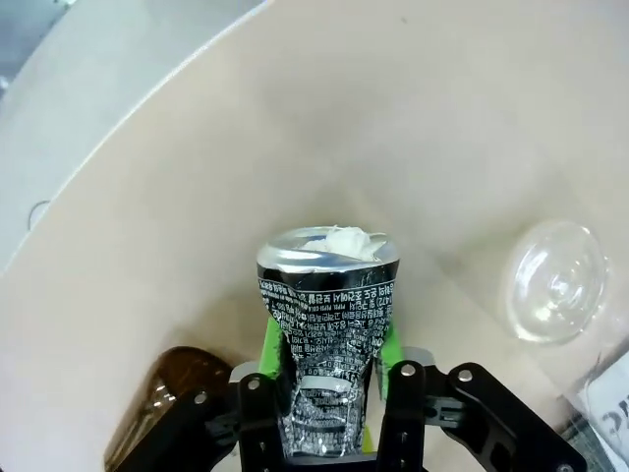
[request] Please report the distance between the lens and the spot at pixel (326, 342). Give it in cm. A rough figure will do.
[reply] I'd estimate 12 centimetres.
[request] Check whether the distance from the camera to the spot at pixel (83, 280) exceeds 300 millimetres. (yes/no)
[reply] No.
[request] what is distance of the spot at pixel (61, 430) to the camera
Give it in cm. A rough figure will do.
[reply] Estimated at 21 centimetres.
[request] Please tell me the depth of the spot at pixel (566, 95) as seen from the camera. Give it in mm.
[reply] About 150 millimetres.
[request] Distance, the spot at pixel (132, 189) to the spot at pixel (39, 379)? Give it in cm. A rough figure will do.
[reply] They're about 18 centimetres apart.
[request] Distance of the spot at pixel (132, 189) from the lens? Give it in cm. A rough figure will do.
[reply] 17 centimetres or so.
